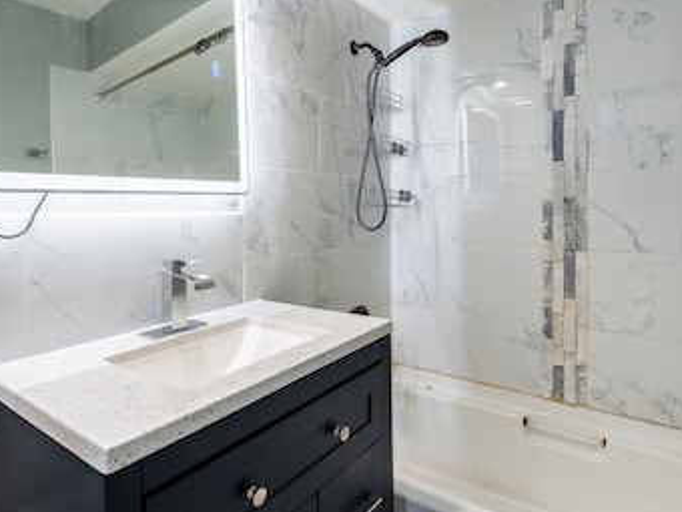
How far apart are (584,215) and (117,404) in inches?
67.9

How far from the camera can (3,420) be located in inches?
31.1

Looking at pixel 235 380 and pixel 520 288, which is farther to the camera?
pixel 520 288

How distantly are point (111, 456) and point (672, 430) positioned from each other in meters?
1.87

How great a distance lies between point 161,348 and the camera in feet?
3.40

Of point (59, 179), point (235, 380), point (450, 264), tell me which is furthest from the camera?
point (450, 264)

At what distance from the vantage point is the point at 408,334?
2.23 meters

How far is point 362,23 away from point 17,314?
1.74 meters

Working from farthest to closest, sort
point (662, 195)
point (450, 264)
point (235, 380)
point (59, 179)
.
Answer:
point (450, 264) → point (662, 195) → point (59, 179) → point (235, 380)

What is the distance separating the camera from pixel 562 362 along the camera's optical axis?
1.88 m

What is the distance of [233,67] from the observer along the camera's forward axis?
1334 mm

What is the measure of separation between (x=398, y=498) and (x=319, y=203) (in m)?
1.01

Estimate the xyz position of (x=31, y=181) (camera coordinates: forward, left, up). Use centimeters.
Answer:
(87, 66, 16)

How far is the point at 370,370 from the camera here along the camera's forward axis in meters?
1.10

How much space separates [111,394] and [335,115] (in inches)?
53.7

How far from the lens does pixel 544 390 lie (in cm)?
193

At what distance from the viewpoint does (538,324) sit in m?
1.91

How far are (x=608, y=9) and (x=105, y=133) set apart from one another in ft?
5.96

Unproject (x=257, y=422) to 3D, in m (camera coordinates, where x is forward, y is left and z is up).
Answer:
(0.77, 0.15, -0.28)

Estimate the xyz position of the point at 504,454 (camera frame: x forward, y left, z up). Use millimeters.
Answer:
(1866, -618, -755)

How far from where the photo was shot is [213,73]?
128 centimetres

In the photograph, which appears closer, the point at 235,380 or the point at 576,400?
the point at 235,380

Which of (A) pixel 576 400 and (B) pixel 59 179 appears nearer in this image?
(B) pixel 59 179
